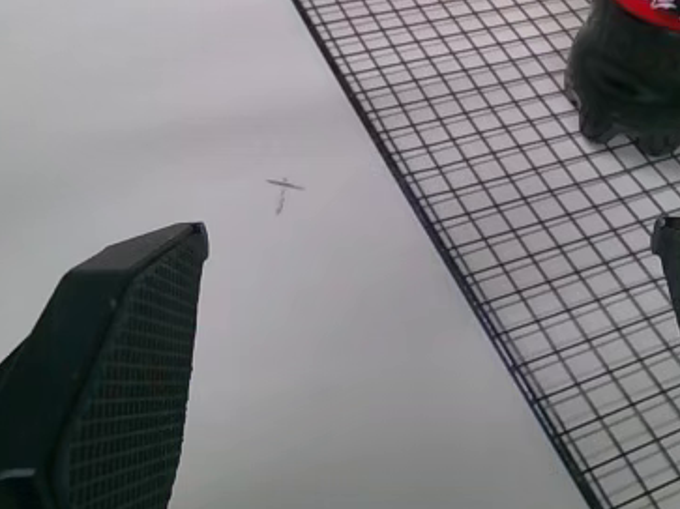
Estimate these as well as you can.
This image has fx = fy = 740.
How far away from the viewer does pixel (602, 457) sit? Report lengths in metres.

0.224 metres.

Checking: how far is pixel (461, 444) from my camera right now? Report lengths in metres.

0.225 metres.

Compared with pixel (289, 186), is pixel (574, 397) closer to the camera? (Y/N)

Y.

